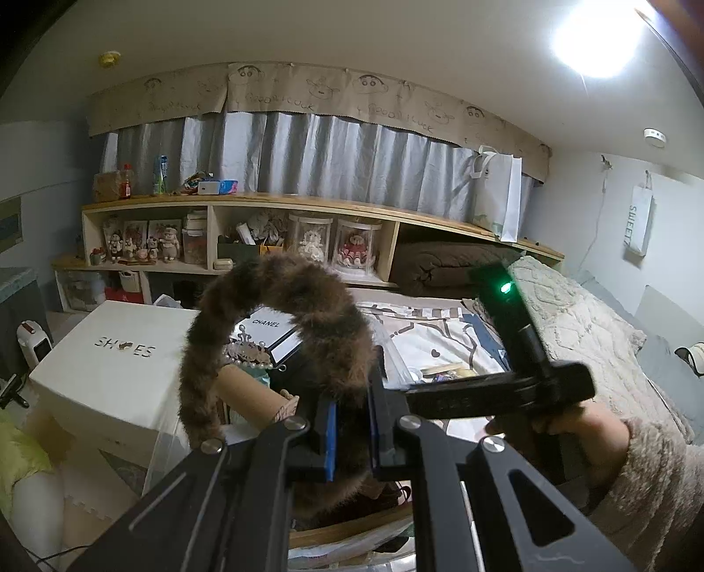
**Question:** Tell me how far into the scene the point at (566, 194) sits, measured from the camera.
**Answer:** 107.6cm

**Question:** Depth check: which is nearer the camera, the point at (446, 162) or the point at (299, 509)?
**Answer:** The point at (299, 509)

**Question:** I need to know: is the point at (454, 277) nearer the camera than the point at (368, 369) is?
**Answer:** No

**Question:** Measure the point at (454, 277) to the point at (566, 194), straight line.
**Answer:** 97.6cm

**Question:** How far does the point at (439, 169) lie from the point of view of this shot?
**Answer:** 117.0cm

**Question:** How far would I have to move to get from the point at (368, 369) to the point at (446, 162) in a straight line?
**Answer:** 135.9cm

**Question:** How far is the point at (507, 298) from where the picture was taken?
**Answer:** 15.1cm

